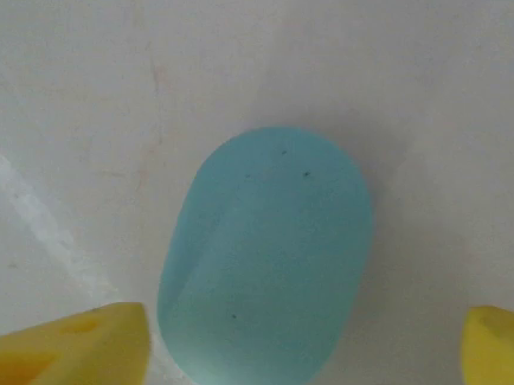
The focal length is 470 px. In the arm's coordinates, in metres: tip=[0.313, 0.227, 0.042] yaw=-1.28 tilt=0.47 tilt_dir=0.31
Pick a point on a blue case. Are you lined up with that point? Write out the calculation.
Blue case: pixel (267, 280)
Going straight down, the gripper lands at: (305, 321)
Offset right in the image ≈ -0.008 m
Offset up in the image ≈ 0.009 m
Image right, in the arm's axes = (cos(yaw), sin(yaw)) = (cos(-1.28), sin(-1.28)) = (0.287, -0.958)
Image up, in the arm's axes = (-sin(yaw), cos(yaw)) = (0.958, 0.287)
Move = offset right × image right + offset up × image up = -0.008 × (0.287, -0.958) + 0.009 × (0.958, 0.287) = (0.006, 0.010) m
Target = tip + move = (0.313, 0.227) + (0.006, 0.010) = (0.319, 0.237) m
Length of the move = √(0.006² + 0.010²) = 0.012 m
Lined up (within 0.02 m)? 0.012 < 0.02, so yes
